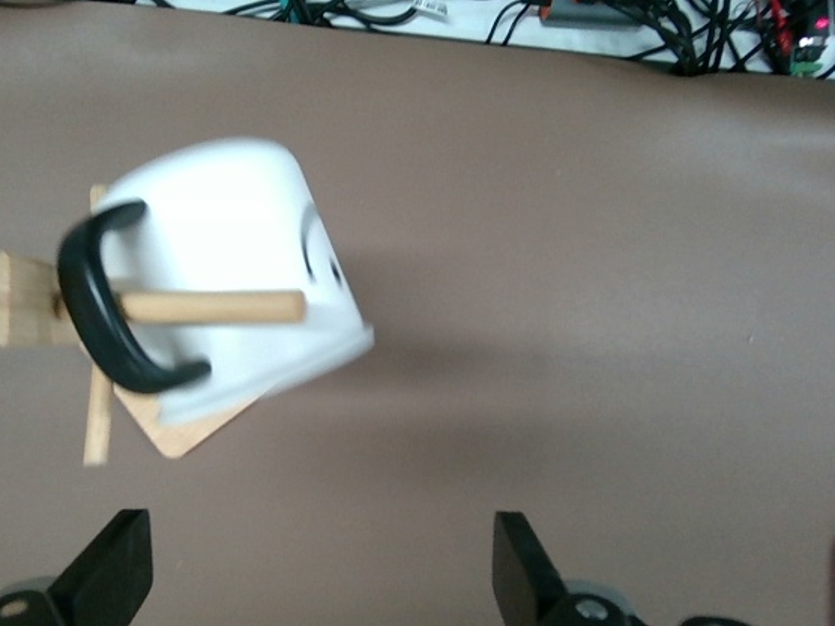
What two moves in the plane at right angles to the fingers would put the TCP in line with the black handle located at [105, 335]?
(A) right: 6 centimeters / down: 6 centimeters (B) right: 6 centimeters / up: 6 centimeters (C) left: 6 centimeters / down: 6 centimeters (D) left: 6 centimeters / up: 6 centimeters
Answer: D
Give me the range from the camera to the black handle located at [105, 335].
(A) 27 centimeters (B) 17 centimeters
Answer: B
